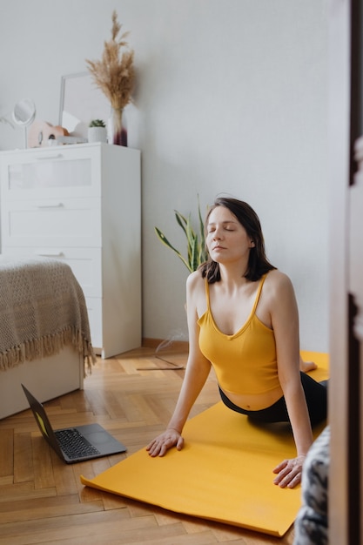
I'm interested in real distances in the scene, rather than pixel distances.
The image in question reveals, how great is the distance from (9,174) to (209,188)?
1.31 metres

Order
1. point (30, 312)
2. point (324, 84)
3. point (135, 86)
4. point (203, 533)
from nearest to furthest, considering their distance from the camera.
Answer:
1. point (203, 533)
2. point (30, 312)
3. point (324, 84)
4. point (135, 86)

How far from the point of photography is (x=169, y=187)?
149 inches

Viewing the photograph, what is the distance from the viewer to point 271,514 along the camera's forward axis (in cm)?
158

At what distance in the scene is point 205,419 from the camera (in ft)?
7.68

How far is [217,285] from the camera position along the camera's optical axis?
206 centimetres

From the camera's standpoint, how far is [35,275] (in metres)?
2.54

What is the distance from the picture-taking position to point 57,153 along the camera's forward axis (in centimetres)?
364

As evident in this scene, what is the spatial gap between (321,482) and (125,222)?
9.92 ft

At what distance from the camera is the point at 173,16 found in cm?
370

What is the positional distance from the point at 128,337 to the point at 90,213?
83 centimetres

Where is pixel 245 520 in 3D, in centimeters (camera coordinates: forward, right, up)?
(155, 16, -64)

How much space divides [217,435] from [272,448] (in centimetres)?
22

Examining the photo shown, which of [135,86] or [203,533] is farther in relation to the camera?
[135,86]

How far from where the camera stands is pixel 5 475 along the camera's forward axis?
6.25 ft

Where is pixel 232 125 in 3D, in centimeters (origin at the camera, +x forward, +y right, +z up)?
(355, 30, 87)

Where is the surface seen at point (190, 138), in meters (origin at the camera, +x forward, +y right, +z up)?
(3.70, 0.05, 0.82)

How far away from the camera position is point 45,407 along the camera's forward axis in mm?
2604

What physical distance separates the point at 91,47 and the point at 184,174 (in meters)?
1.14

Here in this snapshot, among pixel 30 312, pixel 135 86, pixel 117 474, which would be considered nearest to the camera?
pixel 117 474

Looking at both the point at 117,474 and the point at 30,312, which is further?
the point at 30,312

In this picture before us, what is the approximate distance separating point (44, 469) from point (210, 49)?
8.68 ft

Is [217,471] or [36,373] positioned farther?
[36,373]
